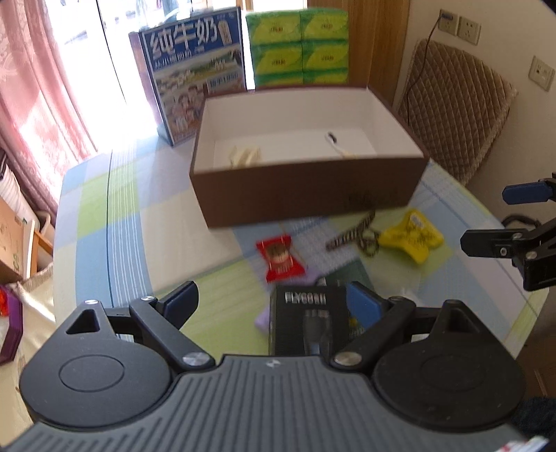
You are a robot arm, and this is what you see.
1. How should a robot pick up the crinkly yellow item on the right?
Gently, with a light pinch
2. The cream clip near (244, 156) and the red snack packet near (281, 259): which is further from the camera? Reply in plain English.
Measured from the camera, the farther of the cream clip near (244, 156) and the red snack packet near (281, 259) is the cream clip.
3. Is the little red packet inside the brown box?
No, it's outside the box
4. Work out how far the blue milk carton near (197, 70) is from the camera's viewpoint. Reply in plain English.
The camera depth at the blue milk carton near (197, 70) is 46.0 cm.
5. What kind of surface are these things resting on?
They are on a light-coloured table with rows of small dark marks showing across it.
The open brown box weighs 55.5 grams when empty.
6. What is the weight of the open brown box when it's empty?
55.5 grams
